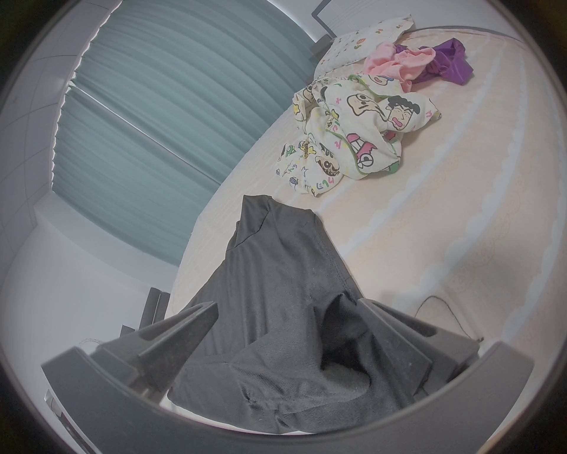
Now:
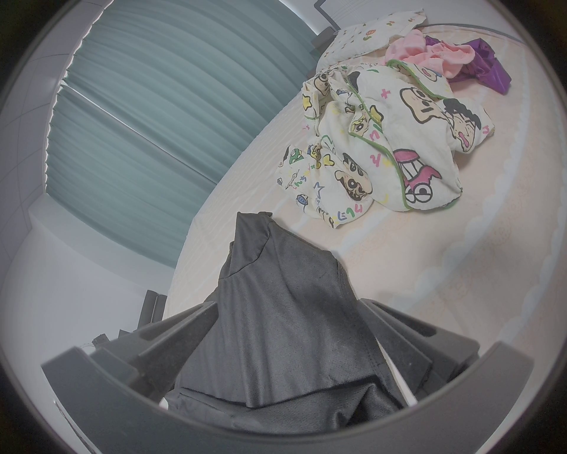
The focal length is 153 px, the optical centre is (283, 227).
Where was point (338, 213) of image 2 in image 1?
[316, 184]
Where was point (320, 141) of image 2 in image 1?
[307, 137]
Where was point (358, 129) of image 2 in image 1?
[329, 125]
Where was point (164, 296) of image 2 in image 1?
[167, 293]
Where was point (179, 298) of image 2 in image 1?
[186, 283]
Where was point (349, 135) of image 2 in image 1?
[324, 131]
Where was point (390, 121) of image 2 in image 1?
[341, 118]
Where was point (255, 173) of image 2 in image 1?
[258, 169]
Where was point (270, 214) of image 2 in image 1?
[270, 196]
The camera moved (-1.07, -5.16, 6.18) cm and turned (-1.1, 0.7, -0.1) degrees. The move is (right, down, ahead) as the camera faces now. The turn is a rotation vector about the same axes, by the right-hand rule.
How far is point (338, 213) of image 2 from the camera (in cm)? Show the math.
Match in image 1: (316, 184)
Lens distortion: small
With the camera's turn undone = (316, 184) rotated by (1.1, -0.7, 0.1) degrees = (314, 181)
Parallax in y = 181 - 213 = -32 px
Pixels from centre = 181 - 227 = -46 px
Depth = (focal length * move down - pixels from centre * move ahead) / parallax = (153 * (-5.16) - (-46) * 6.18) / (-32) = (-789.48 - (-284.28)) / (-32) = -505.2 / (-32) = 15.8 cm
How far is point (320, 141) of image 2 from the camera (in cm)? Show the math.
Match in image 1: (307, 137)
Lens distortion: too large to triangulate
Depth by eye: about 20.6 cm
